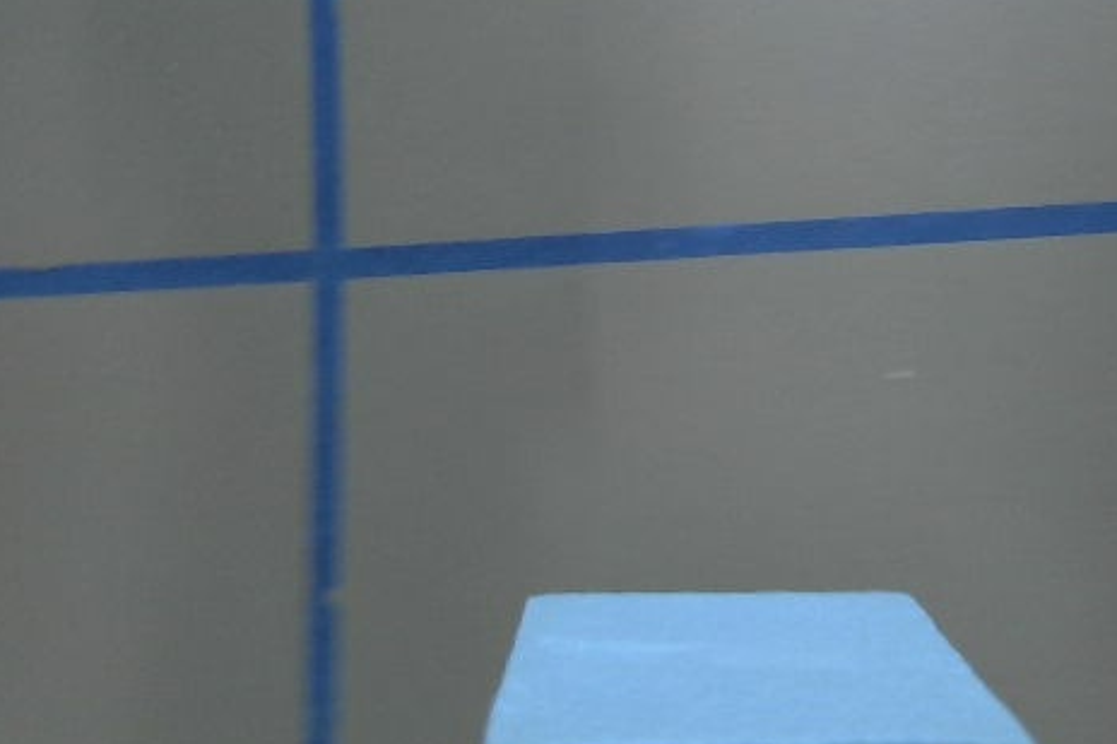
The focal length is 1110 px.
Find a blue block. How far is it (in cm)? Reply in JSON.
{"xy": [643, 704], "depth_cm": 12.8}
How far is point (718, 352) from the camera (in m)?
0.35
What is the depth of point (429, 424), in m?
0.35
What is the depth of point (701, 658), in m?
0.14
